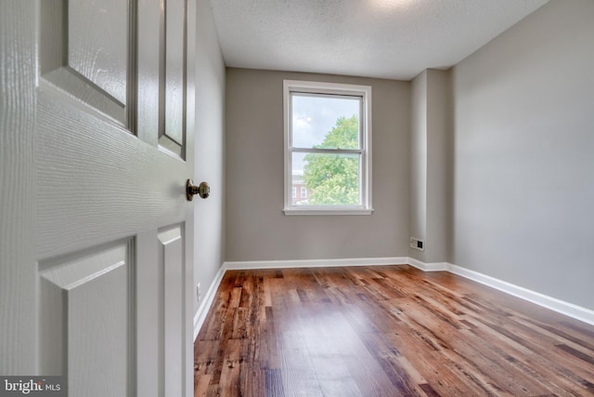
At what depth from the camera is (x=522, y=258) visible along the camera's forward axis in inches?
91.8

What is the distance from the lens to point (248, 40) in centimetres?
268

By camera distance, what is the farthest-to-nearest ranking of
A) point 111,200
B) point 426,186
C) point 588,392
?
point 426,186 → point 588,392 → point 111,200

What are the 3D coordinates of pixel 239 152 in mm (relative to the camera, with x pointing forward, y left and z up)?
(3254, 698, 556)

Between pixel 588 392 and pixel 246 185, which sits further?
pixel 246 185

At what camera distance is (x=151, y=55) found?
1.88ft

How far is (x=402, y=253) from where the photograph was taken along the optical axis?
3.56 metres

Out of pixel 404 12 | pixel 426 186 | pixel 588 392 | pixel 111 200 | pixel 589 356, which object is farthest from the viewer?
pixel 426 186

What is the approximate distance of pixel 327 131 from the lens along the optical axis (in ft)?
11.4

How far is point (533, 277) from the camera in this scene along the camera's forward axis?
7.37 feet

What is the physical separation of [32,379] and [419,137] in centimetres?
370

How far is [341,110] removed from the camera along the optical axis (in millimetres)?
3516

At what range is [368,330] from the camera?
174 centimetres

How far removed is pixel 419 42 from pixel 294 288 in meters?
2.76

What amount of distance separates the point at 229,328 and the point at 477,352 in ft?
4.85

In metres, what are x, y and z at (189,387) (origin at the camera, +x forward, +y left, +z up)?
(0.82, 0.33, -0.58)

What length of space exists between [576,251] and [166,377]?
268 cm

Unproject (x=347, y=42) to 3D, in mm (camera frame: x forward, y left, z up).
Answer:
(2689, -512, 1577)

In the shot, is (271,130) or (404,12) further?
(271,130)

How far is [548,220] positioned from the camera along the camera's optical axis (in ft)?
6.93

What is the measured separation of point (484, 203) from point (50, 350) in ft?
10.8

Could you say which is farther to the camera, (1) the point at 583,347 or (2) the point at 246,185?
(2) the point at 246,185

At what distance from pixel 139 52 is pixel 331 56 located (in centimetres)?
285
